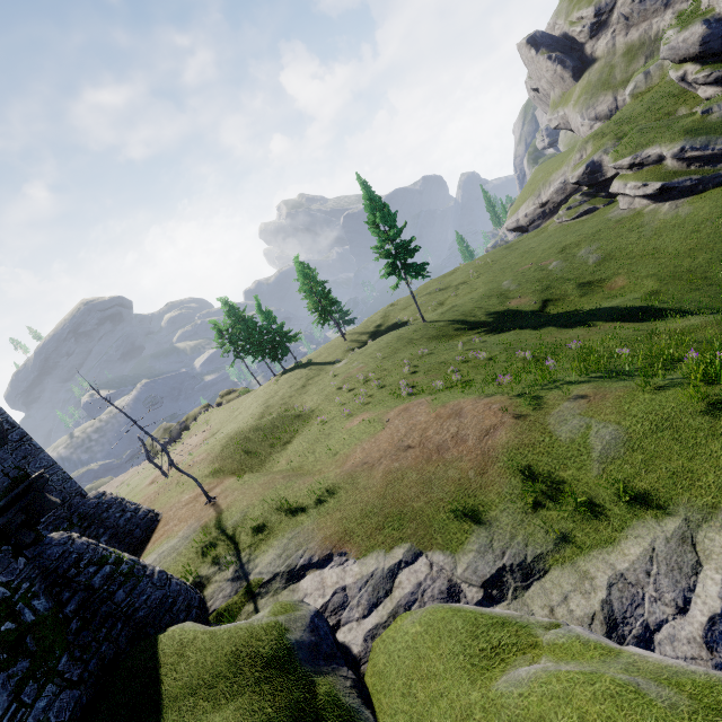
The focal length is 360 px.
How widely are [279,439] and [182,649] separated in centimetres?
1606

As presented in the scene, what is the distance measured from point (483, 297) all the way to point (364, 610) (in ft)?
108

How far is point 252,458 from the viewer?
23719mm

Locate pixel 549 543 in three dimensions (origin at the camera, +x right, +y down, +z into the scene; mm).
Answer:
(4960, 4783, 9477)

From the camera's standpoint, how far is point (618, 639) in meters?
7.54

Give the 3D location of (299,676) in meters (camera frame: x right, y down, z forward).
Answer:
(-1.38, 7.08, 8.11)

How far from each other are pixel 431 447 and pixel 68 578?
39.5ft

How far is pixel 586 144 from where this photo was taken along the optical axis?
151 ft

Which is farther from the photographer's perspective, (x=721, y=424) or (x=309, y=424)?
(x=309, y=424)

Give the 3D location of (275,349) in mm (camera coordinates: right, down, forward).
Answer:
(-11318, -1574, 47969)

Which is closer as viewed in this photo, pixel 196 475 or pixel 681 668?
pixel 681 668

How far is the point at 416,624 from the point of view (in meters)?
8.53

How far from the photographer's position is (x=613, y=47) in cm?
5388

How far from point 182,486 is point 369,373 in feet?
48.5

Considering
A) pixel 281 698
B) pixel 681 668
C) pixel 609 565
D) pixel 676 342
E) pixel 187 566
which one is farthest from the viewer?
pixel 676 342

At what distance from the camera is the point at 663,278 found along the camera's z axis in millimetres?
26766

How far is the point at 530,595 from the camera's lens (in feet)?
28.9

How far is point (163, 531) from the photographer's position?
714 inches

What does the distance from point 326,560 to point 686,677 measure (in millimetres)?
9230

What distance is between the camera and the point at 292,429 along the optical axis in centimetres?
2606

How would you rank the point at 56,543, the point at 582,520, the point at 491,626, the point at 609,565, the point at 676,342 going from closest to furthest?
1. the point at 491,626
2. the point at 609,565
3. the point at 582,520
4. the point at 56,543
5. the point at 676,342

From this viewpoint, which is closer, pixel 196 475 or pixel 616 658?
pixel 616 658

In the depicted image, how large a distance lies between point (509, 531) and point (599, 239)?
35.8 m
